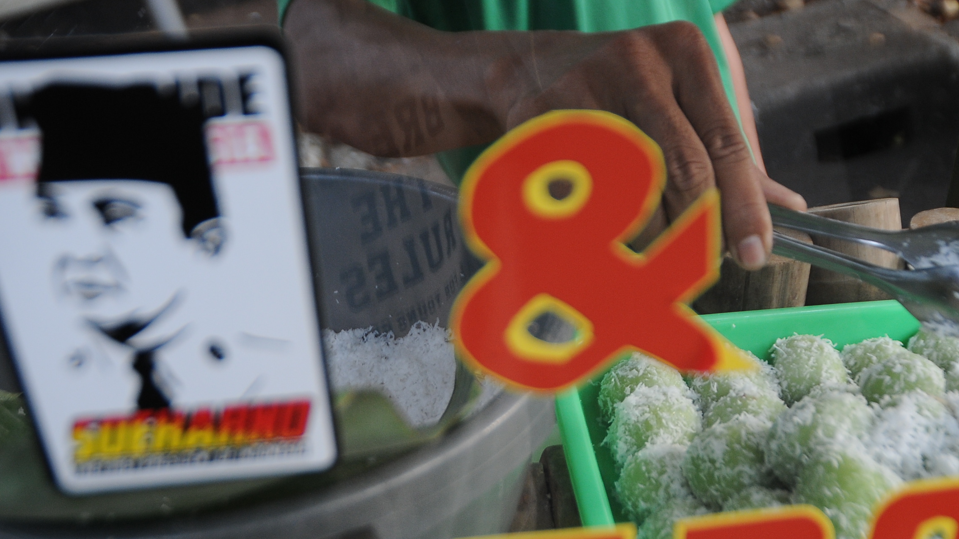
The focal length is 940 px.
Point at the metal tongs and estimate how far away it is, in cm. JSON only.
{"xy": [914, 248], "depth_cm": 41.3}
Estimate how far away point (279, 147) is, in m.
0.254
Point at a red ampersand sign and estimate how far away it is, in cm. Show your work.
Pixel: (581, 255)
Endpoints: (508, 135), (682, 369)
Span in pixels = √((682 - 508)² + (369 - 135)²) = 292 px
Actual span ≈ 9.1 cm
Distance = focal length · actual span / span in pixels = 940 · 9.1 / 292 = 29.3 cm
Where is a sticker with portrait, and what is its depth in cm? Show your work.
Pixel: (148, 257)
Endpoints: (67, 57), (234, 474)
Span in pixels = √((234 - 67)² + (474 - 57)²) = 449 px
Actual span ≈ 12.5 cm
Distance = focal length · actual span / span in pixels = 940 · 12.5 / 449 = 26.2 cm
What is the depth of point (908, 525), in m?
0.371
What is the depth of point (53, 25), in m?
0.241
